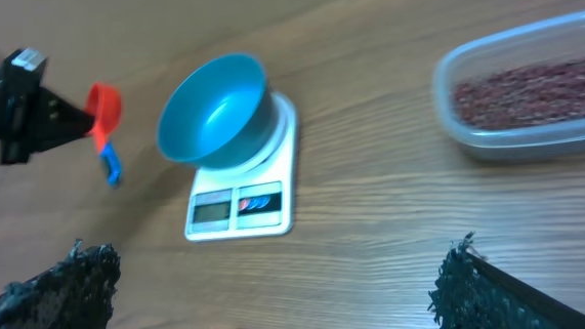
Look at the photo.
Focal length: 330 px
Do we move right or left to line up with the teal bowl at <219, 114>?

Left.

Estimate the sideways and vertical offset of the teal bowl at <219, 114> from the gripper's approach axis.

Left: 96 mm and down: 97 mm.

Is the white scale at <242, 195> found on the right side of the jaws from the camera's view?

No.

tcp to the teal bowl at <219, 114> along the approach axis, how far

About 400 mm.

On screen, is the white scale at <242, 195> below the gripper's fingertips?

No.

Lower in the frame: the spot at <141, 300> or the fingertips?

The spot at <141, 300>.

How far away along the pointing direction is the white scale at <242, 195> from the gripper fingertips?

About 288 mm.

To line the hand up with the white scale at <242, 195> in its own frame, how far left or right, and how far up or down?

Left: 53 mm and down: 167 mm.

